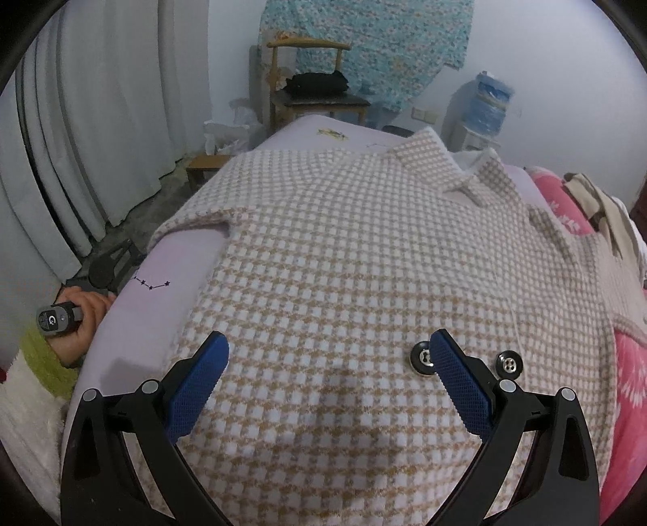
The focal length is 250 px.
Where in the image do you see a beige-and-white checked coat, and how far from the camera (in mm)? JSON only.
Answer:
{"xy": [364, 259], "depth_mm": 213}

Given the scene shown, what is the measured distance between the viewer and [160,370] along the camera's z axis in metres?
0.13

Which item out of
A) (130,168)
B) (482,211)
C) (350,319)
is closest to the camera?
(350,319)

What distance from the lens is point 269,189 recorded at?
0.885 feet

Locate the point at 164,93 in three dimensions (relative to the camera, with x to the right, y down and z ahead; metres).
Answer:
(-0.905, -0.937, 0.867)

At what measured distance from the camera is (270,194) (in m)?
0.26

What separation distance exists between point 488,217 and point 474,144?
4.288 ft

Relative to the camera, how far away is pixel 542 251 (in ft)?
0.83

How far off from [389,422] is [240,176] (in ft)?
1.00

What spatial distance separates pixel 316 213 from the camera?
0.804 feet

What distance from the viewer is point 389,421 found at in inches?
4.67

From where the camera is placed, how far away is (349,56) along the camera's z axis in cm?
115.6

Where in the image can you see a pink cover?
(631, 372)

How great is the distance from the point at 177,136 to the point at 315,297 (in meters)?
1.55

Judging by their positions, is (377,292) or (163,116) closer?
(377,292)

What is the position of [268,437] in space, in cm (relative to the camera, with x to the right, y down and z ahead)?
(-3.5, 9.4, 11.1)

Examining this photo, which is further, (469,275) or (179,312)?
(469,275)

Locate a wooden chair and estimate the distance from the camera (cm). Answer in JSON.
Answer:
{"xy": [323, 100], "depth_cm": 90.0}

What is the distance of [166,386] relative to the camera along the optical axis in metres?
0.06

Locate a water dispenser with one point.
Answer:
(485,109)

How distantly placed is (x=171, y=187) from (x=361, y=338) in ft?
4.42

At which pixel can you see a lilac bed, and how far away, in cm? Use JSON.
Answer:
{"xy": [177, 263], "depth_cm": 20.5}
